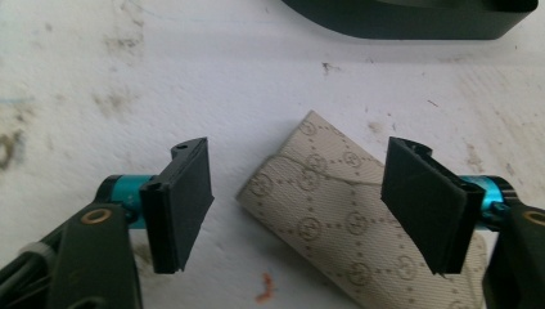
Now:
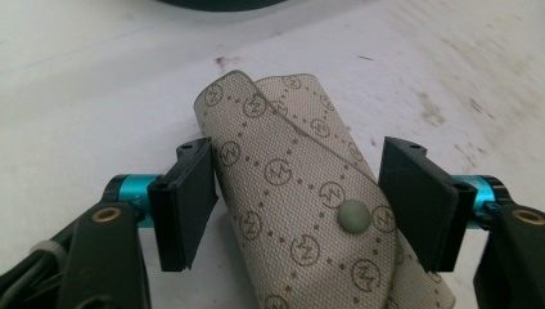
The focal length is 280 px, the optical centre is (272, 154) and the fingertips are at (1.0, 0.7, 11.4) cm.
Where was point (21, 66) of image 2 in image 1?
[186, 18]
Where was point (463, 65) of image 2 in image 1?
[507, 135]
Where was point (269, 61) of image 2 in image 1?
[361, 78]
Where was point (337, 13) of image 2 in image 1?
[418, 62]
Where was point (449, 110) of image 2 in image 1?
[488, 165]
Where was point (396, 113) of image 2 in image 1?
[447, 152]
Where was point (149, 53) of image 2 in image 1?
[276, 41]
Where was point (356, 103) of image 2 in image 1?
[419, 133]
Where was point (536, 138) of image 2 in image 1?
out of view
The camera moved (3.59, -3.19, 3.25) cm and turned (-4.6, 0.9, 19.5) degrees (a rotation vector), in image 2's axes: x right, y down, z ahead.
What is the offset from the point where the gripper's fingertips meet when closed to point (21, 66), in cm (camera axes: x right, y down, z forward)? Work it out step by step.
Match in image 1: (186, 18)
Lens distortion: small
With the camera's turn undone = (186, 18) rotated by (4.6, -0.9, -19.5) degrees = (131, 28)
Shift in x = 131 - 21 = 110 px
Pixels from centre = 131 - 272 = -141 px
Depth = (focal length · move right - pixels from centre · move ahead) / shift = (280 · 3.59 - (-141) · 3.25) / 110 = (1005.2 - (-458.25)) / 110 = 1463.45 / 110 = 13.3 cm
Right of the camera ≈ -12.1 cm
Down from the camera ≈ -4.3 cm
Offset = (right, down, depth) - fingertips = (-12.1, -4.3, 13.3) - (1.0, 0.7, 11.4) = (-13.1, -5.0, 1.9) cm
Between the fingers? no
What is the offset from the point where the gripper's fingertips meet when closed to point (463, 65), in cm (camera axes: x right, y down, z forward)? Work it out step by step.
Match in image 1: (507, 135)
Lens distortion: small
With the camera's turn undone = (507, 135) rotated by (4.6, -0.9, -19.5) degrees = (481, 36)
Shift in y = 36 - 65 = -29 px
Pixels from centre = 36 - 154 = -118 px
Depth = (focal length · move down - pixels from centre · move ahead) / shift = (280 · (-3.19) - (-118) · 3.25) / (-29) = (-893.2 - (-383.5)) / (-29) = -509.7 / (-29) = 17.6 cm
Right of the camera = (x - centre x) · depth / focal length = (463 - 272) · 17.6 / 280 = 12.0 cm
Down from the camera = (y - centre y) · depth / focal length = (65 - 154) · 17.6 / 280 = -5.6 cm
Offset = (right, down, depth) - fingertips = (12.0, -5.6, 17.6) - (1.0, 0.7, 11.4) = (11.0, -6.3, 6.2) cm
Between the fingers? no
